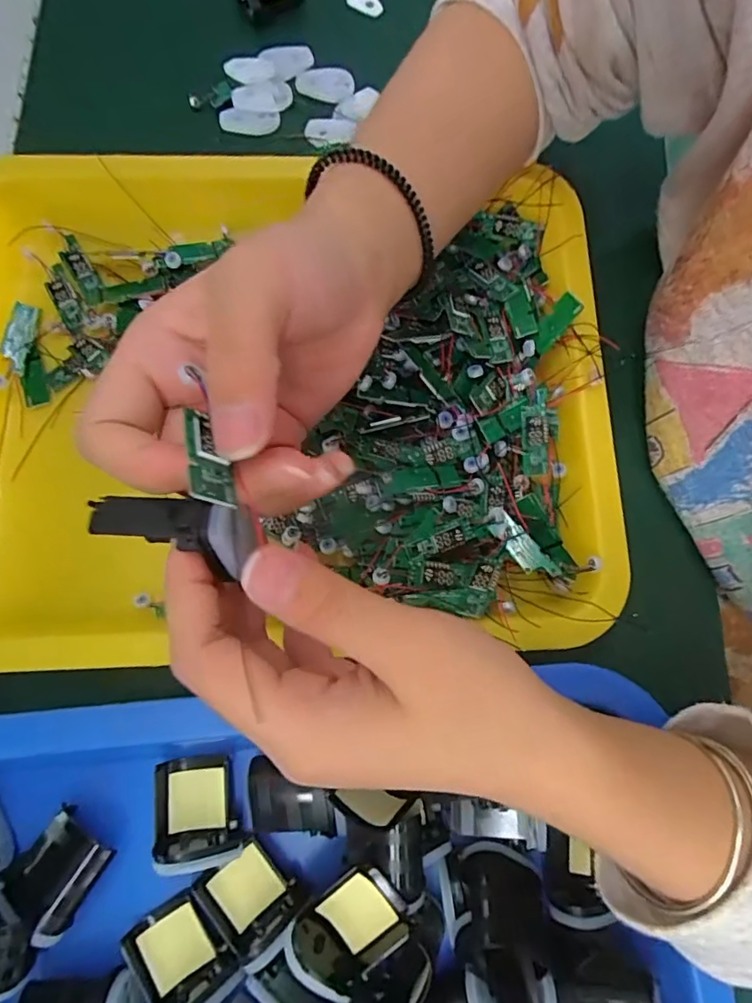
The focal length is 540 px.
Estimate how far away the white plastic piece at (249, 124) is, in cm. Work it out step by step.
Edge pixels: (218, 119), (279, 126)
True span: about 3.8 cm
Apparent span = sqrt((279 - 218)^2 + (126 - 119)^2) = 61 px
Distance from the camera = focal length * true span / apparent span = 540 * 3.8 / 61 = 33.6 cm
